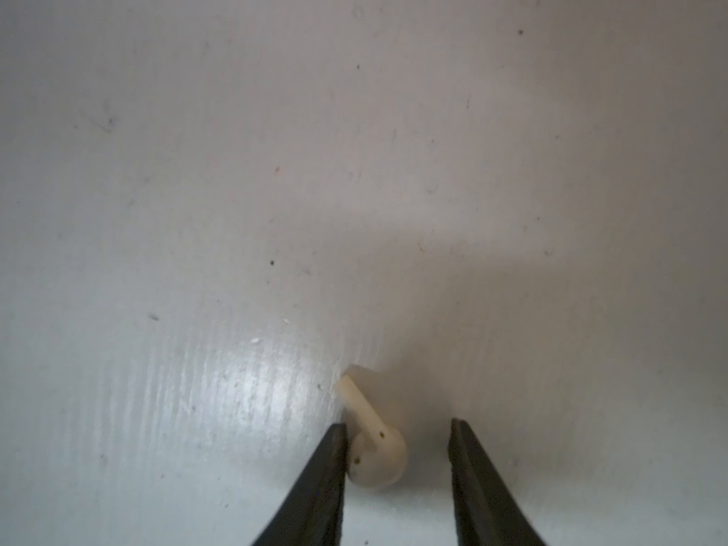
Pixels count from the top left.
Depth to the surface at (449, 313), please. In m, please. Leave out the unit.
0.094
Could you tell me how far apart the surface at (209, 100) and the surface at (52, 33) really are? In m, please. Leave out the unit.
0.045
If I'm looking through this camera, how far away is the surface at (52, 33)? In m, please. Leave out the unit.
0.093
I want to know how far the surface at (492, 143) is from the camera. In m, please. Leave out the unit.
0.085
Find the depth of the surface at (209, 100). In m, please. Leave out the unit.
0.091
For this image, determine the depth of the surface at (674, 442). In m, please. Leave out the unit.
0.090
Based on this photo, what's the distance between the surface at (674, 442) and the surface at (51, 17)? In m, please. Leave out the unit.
0.220
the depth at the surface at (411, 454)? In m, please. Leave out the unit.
0.101
